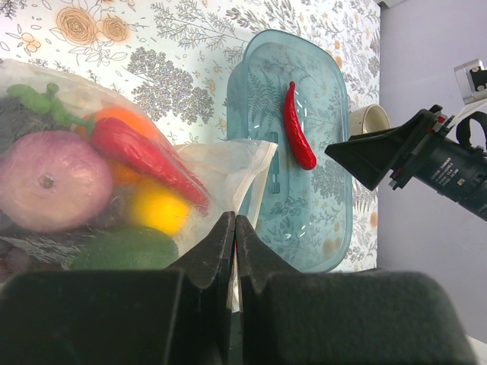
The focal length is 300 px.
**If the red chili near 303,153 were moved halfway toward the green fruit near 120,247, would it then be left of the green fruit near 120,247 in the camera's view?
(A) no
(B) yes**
(A) no

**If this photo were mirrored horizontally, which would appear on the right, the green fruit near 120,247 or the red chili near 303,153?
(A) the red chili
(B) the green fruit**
(B) the green fruit

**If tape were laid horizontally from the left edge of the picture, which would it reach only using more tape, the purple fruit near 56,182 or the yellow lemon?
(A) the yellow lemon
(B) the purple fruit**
(A) the yellow lemon

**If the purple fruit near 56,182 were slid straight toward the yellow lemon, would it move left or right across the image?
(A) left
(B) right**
(B) right

